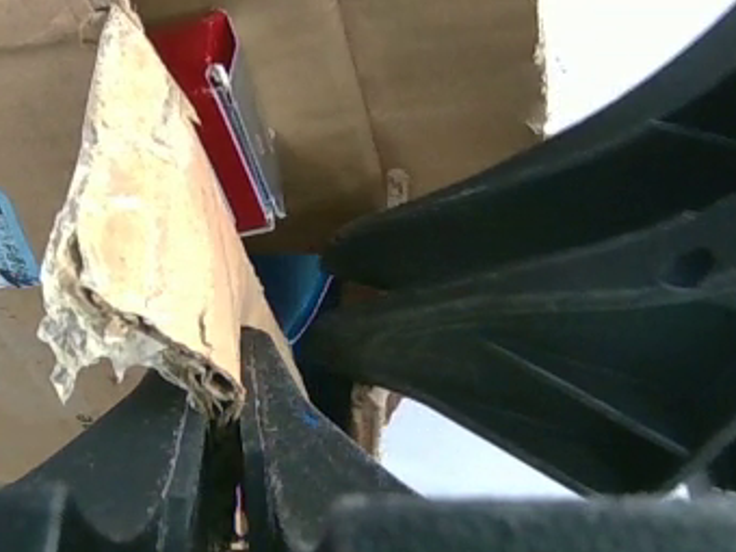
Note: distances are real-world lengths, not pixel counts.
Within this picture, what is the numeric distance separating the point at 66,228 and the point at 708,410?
0.13m

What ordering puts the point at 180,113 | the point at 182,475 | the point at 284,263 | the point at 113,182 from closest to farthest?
the point at 182,475
the point at 113,182
the point at 180,113
the point at 284,263

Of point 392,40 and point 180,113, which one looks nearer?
point 180,113

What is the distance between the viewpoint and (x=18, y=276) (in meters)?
0.17

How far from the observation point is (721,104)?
0.18 metres

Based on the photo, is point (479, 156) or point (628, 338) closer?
point (628, 338)

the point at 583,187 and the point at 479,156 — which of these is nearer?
the point at 583,187

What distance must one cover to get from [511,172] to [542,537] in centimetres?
16.9

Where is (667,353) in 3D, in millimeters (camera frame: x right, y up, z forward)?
(57, -15, 176)

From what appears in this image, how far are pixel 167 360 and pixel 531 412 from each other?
4.26 inches

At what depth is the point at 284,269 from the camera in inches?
9.15

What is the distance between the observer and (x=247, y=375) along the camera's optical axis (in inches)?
4.63

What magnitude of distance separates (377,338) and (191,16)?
105 millimetres

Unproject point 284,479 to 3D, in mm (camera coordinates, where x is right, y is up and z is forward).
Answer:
(-8, -20, 83)

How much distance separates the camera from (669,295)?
0.16 meters

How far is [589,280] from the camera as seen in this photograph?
167 mm

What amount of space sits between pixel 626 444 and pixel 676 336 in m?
0.03

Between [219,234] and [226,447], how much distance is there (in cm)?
3.7

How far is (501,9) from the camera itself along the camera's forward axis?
218 mm

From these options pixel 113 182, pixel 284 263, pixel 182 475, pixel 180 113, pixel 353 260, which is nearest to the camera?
pixel 182 475

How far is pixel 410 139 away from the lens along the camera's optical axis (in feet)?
0.82

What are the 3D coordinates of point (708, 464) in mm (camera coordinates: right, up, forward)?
(65, -36, 178)

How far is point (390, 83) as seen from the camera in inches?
9.32
